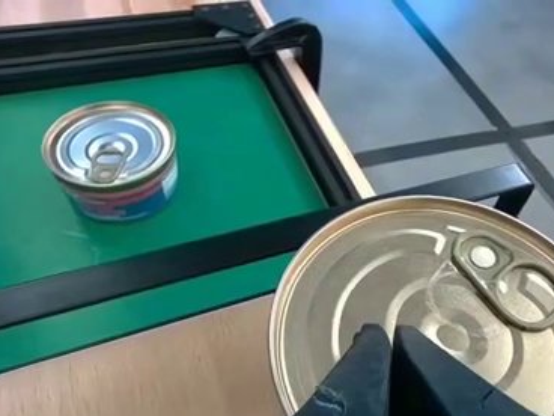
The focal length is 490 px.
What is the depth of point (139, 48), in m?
0.449
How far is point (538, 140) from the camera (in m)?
1.895
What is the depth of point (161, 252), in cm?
13.1
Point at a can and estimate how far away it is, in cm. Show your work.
Position in the image: (109, 140)
Opposite edges: (109, 101), (109, 220)
Apparent size = 220 - 101 = 119 px
Physical size ≈ 8.9 cm
Distance = focal length · physical size / apparent size = 490 · 8.9 / 119 = 36.6 cm
